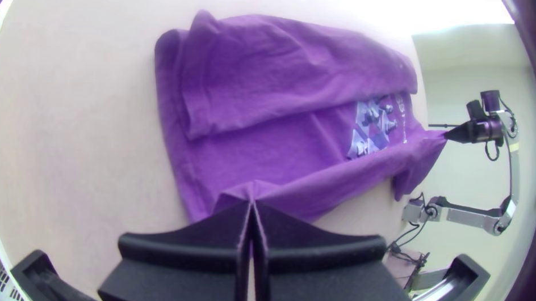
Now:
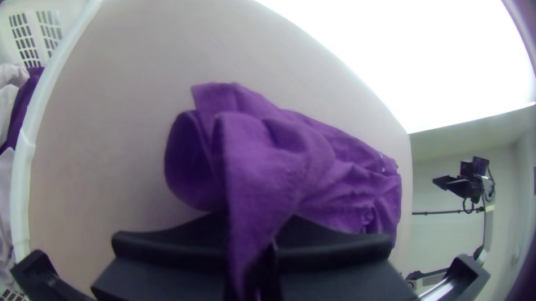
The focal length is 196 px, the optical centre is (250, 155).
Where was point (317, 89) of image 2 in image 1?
out of view
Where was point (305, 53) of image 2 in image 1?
out of view
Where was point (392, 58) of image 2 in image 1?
out of view
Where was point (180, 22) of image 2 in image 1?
out of view
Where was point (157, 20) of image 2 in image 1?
out of view
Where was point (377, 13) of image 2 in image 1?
out of view
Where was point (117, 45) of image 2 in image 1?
out of view
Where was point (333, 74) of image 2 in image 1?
out of view
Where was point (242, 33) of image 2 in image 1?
out of view
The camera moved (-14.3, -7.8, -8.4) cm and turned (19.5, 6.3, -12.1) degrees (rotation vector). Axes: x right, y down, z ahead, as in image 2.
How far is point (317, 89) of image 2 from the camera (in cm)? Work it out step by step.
Same point in image 1: out of view, so can't triangulate
Estimated depth ≈ 34.1 cm
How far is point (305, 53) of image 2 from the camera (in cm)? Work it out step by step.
Same point in image 1: out of view, so can't triangulate
Estimated depth ≈ 34.5 cm
